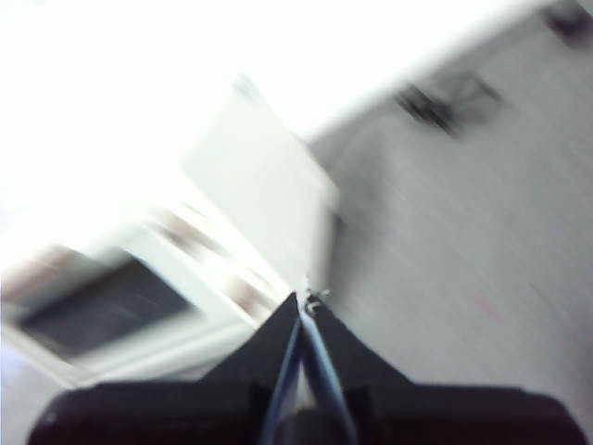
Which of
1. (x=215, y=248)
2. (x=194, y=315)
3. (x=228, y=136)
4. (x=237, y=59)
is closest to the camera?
(x=215, y=248)

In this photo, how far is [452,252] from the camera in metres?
0.368

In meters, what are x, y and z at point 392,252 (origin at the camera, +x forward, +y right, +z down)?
(0.417, 0.088, 0.031)

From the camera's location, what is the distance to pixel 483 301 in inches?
12.21

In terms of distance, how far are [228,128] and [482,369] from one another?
26.9 centimetres

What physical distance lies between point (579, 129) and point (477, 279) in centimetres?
18.7

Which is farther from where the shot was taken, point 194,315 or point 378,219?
point 378,219

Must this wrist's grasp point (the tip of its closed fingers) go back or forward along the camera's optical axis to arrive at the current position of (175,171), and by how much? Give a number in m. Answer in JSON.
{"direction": "forward", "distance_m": 0.157}

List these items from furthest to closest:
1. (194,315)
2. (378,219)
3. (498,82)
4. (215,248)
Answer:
1. (498,82)
2. (378,219)
3. (194,315)
4. (215,248)

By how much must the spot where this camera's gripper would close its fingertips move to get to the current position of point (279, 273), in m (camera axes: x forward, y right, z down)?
(0.207, -0.020, 0.017)

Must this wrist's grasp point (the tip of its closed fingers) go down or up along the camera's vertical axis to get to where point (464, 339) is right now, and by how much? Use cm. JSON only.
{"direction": "down", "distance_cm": 5.8}

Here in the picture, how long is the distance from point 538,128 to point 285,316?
419 mm

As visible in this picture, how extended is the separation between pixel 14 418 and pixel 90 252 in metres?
0.503

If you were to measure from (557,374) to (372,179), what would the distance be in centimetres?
35.0

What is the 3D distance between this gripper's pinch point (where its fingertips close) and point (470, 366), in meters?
0.196

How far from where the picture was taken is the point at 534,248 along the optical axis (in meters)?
0.319

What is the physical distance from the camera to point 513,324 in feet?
0.928

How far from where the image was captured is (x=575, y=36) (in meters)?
0.525

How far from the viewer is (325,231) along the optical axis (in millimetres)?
444

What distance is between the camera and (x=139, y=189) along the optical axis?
31.1 cm

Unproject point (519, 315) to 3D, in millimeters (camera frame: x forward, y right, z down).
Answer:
(285, 146, 64)

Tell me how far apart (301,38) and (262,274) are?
513 mm

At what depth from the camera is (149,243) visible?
13.34 inches

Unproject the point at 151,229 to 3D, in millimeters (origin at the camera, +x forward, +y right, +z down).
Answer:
(329, -120, 6)

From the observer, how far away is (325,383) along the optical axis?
0.287 ft

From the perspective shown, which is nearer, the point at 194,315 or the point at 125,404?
the point at 125,404

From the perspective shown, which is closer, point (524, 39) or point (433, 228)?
point (433, 228)
